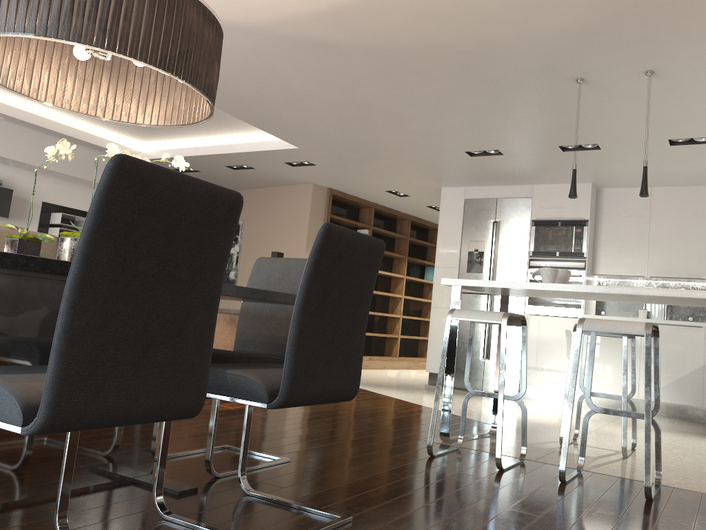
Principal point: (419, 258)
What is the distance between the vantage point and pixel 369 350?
9.55 metres

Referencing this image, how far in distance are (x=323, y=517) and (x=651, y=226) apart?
570 cm

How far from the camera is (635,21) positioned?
135 inches

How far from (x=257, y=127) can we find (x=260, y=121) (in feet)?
0.73

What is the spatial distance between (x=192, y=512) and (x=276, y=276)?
1260 millimetres

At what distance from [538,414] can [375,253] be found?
3.93m

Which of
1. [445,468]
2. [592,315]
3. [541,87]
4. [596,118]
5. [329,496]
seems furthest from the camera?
[592,315]

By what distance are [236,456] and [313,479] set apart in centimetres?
50

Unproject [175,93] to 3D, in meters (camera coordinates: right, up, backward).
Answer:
(-0.87, 0.59, -2.16)

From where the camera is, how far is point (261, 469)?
265 cm

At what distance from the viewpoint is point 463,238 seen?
7.58 metres

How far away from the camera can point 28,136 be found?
679cm

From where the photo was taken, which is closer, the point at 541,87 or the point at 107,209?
the point at 107,209

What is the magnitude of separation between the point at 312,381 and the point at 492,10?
2.51m

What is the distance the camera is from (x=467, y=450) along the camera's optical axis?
139 inches

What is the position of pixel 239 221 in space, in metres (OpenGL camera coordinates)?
(-2.68, 0.55, -9.04)

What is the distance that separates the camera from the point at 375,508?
2.23 metres

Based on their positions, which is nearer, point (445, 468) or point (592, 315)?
point (445, 468)

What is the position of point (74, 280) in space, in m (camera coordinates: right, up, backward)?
(-0.68, -0.04, -1.19)

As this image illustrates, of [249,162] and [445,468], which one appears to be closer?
[445,468]

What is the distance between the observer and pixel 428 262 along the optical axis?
1034 cm

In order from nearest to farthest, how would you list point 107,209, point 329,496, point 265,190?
point 107,209, point 329,496, point 265,190

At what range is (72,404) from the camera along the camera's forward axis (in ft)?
3.91
